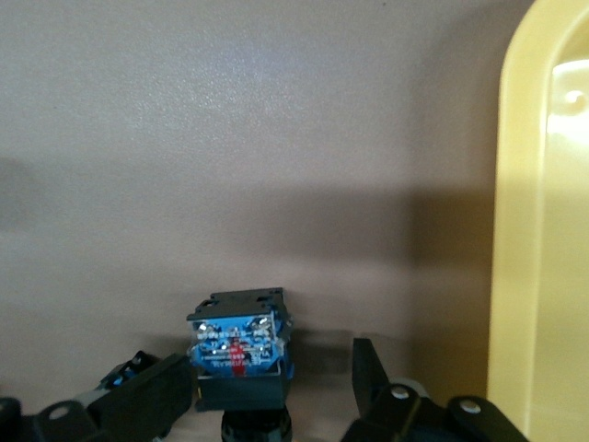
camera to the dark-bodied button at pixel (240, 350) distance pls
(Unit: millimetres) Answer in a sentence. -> In camera coordinates, the dark-bodied button at pixel (240, 350) has a depth of 132 mm.
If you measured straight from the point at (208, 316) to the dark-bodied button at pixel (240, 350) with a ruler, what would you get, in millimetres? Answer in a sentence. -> The real-world distance between the point at (208, 316) and the dark-bodied button at pixel (240, 350) is approximately 18 mm.
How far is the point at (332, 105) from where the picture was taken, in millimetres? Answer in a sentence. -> The distance from the camera to the point at (332, 105) is 142 mm.
